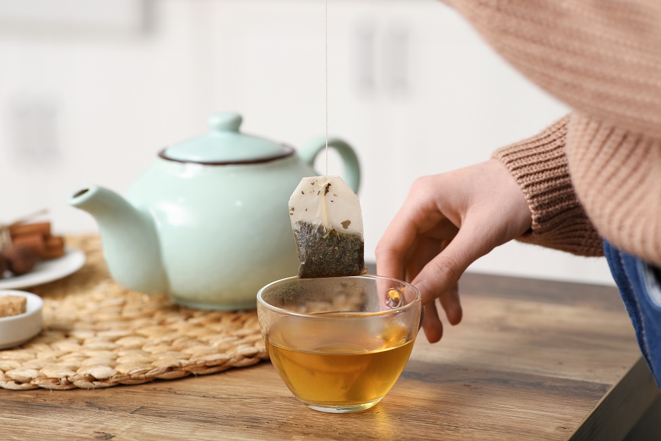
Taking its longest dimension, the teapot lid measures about 4.0 inches.
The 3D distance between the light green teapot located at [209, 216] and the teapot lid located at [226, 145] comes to 2.6 inches.
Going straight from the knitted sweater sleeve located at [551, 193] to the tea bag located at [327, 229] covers 6.3 inches.
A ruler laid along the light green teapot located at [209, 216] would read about 8.1 inches.
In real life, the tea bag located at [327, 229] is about 2.6 inches long.
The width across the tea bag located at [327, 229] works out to 1.7 inches.
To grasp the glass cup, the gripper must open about 3.7 inches.
